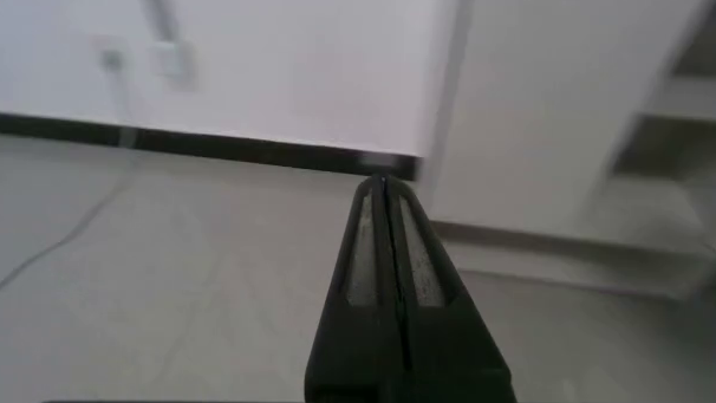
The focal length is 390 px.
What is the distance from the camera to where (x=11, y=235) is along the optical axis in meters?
0.733

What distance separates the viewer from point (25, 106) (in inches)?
34.44

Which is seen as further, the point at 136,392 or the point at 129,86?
the point at 129,86

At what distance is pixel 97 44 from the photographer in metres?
0.749

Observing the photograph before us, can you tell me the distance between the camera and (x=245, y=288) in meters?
0.654

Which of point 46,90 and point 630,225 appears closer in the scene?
point 630,225

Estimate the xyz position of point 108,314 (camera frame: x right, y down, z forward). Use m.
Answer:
(-0.416, 0.188, 0.621)

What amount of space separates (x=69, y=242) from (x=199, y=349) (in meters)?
0.370

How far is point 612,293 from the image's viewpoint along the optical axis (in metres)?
0.668

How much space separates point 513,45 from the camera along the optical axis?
1.356 feet

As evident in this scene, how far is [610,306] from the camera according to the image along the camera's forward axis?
0.648m

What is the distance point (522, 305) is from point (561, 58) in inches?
15.99

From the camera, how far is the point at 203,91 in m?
0.784

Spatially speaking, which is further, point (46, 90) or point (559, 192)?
point (46, 90)

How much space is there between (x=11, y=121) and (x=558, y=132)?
1.175 metres

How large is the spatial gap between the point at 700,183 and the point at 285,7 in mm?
730

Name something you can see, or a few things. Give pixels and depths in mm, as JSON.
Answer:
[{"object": "floor", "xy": [153, 283], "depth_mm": 662}]

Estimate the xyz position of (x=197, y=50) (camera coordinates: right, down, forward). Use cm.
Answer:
(-30.8, -29.0, 72.7)
